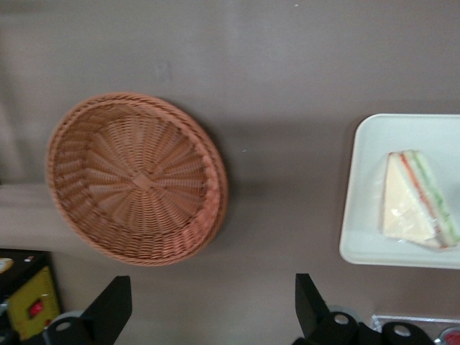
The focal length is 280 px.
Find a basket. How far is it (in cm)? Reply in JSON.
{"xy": [138, 183], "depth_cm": 47.8}
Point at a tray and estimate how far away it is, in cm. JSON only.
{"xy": [384, 133], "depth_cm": 42.8}
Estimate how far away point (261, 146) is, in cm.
45.5
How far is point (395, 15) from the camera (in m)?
0.38
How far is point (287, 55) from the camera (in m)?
0.41
